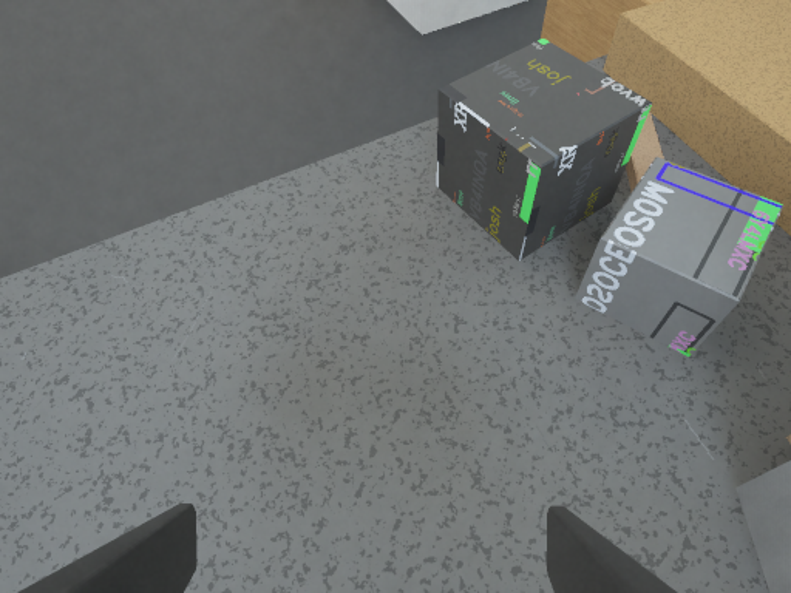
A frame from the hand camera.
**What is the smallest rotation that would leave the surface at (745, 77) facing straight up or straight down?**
0 deg.

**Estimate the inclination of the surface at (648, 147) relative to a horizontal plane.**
0 deg.

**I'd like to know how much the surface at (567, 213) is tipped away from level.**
90 deg.

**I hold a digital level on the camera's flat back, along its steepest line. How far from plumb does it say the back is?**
56 deg.

